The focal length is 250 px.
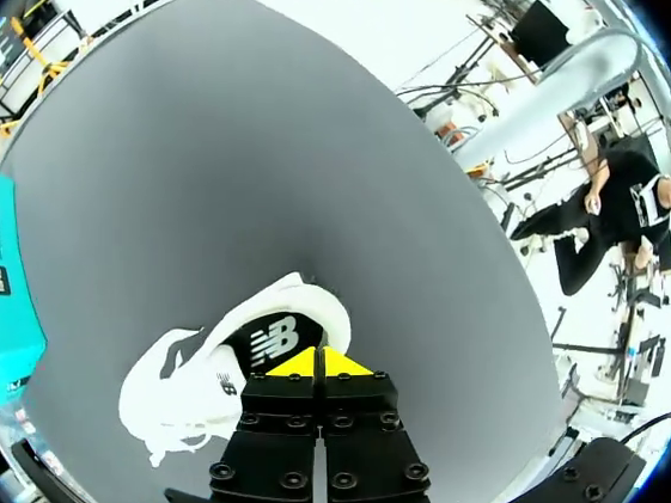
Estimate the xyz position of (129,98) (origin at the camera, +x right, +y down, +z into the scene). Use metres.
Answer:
(-0.331, -0.254, 0.250)

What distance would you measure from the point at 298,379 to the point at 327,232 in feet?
0.697

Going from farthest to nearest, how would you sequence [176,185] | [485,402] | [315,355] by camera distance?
[485,402] > [176,185] > [315,355]

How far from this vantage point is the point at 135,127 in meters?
0.249

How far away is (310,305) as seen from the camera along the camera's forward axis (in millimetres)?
163

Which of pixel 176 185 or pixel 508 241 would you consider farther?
pixel 508 241

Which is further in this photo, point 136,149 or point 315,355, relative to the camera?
point 136,149

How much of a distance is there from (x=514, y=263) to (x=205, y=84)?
1.828 ft

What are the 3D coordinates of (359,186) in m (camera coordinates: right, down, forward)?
(0.029, -0.078, 0.298)

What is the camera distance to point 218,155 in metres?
0.269

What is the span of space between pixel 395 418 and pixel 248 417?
0.046 m

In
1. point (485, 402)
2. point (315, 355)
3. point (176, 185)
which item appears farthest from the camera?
point (485, 402)

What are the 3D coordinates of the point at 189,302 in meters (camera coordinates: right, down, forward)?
(-0.160, 0.057, 0.241)

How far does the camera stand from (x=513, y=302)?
1.080 feet

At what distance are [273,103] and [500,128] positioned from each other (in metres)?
0.655

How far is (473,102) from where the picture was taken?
1419 millimetres

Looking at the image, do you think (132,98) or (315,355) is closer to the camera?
(315,355)

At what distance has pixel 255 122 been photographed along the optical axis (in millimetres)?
284

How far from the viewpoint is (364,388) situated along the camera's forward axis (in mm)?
76

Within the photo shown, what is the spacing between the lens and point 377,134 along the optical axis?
12.40 inches

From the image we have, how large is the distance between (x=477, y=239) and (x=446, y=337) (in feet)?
0.478

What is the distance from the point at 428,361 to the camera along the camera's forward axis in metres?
0.287

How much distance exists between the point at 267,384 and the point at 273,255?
20.1 centimetres
